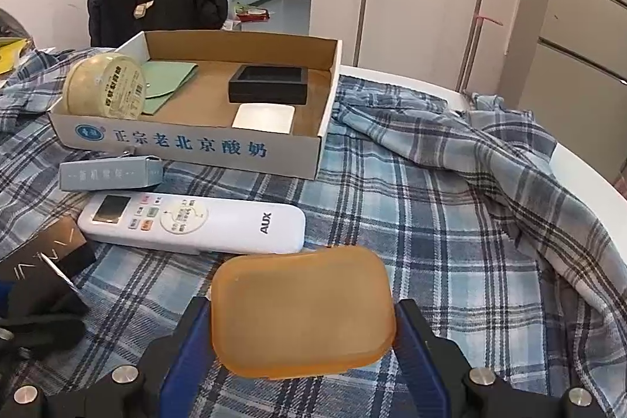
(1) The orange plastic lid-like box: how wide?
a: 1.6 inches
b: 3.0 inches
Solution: a
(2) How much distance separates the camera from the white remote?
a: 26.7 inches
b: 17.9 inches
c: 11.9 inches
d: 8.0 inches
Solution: d
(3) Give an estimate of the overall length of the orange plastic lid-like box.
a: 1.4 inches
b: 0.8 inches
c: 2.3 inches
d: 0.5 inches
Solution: c
